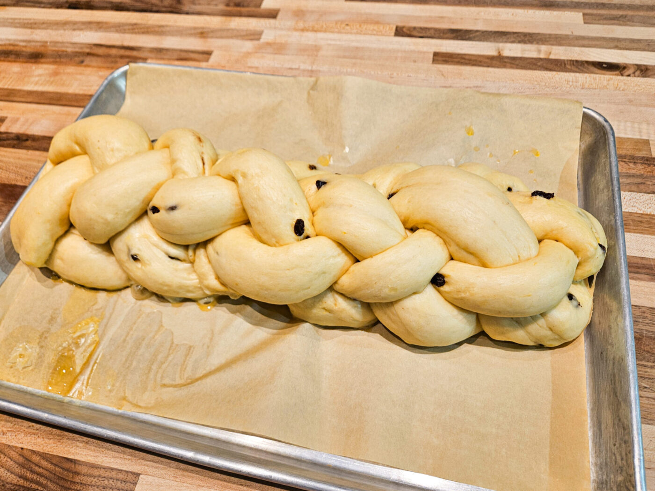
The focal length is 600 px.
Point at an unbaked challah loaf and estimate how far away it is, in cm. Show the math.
Location: (313, 234)
Opposite edges: (24, 198), (593, 276)
Size in the image = √((593 - 24)² + (276 - 198)²) = 574 px
True size ≈ 40.0 cm
Depth = focal length × true size / size in the image = 600 × 40.0 / 574 = 41.8 cm
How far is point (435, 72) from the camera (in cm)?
61.3
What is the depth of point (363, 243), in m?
0.40
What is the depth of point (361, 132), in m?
0.54
